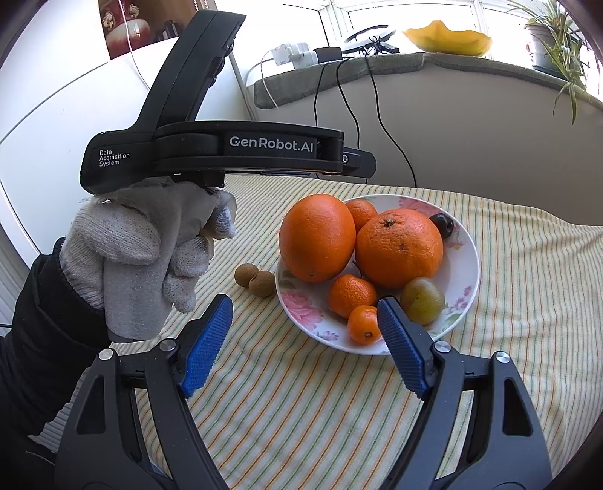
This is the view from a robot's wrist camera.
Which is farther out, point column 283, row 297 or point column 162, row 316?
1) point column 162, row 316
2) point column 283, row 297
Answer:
2) point column 283, row 297
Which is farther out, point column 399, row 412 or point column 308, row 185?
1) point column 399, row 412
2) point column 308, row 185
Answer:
2) point column 308, row 185
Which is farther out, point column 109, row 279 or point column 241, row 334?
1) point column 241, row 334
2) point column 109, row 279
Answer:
1) point column 241, row 334
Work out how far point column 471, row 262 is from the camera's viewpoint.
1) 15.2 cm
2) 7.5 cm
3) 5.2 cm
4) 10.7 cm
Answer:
1) 15.2 cm
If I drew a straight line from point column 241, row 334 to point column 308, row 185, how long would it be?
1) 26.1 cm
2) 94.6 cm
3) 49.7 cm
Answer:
1) 26.1 cm
